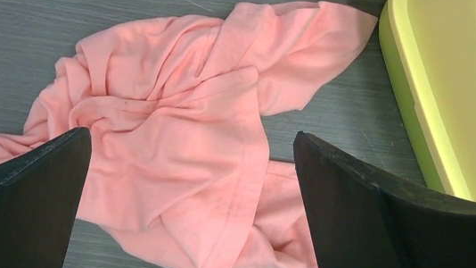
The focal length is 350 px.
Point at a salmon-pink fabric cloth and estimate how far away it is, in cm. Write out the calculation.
Pixel: (171, 94)
Opposite edges: (140, 257), (193, 15)
Apparent size = √((193 - 140)² + (257 - 15)²) = 248 px
Real size ≈ 23.9 cm
Depth = focal length × real size / apparent size = 350 × 23.9 / 248 = 33.7 cm
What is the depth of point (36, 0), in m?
0.378
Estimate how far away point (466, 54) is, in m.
0.249
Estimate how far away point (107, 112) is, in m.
0.312
